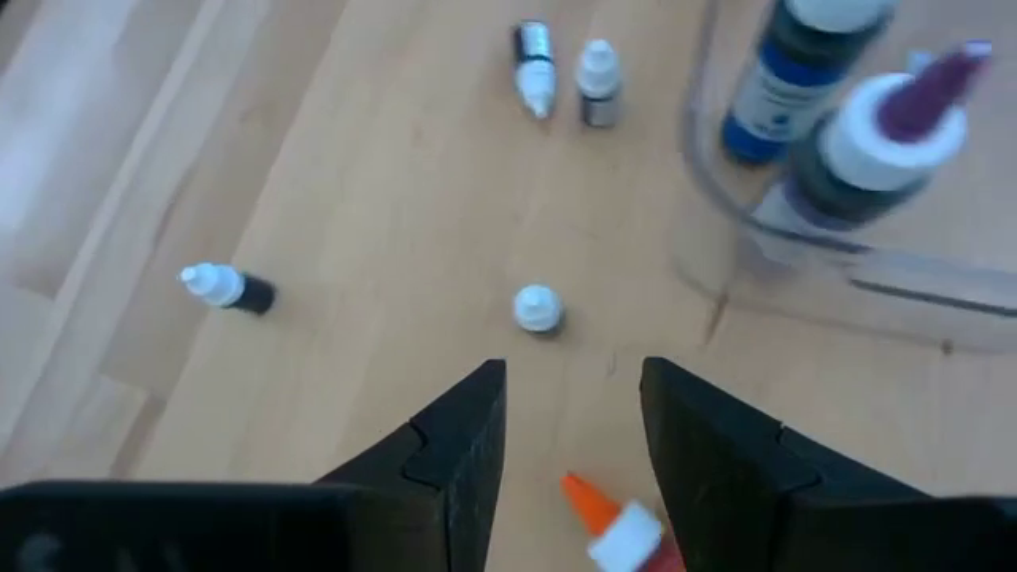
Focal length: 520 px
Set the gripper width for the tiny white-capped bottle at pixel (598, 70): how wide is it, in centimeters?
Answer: 1.9 cm.
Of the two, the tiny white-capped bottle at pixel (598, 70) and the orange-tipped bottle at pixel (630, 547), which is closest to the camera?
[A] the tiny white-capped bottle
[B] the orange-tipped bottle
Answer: B
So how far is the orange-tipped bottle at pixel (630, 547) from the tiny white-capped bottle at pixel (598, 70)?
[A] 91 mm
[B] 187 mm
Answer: B
